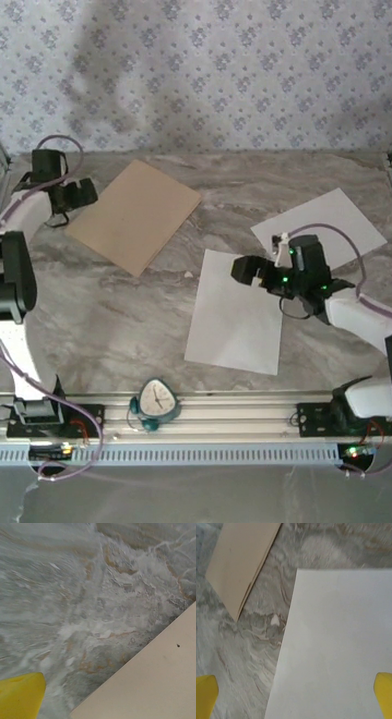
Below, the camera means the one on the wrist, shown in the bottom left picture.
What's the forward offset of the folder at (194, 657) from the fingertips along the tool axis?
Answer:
Roughly 7.4 cm.
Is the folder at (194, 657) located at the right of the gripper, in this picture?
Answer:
Yes.
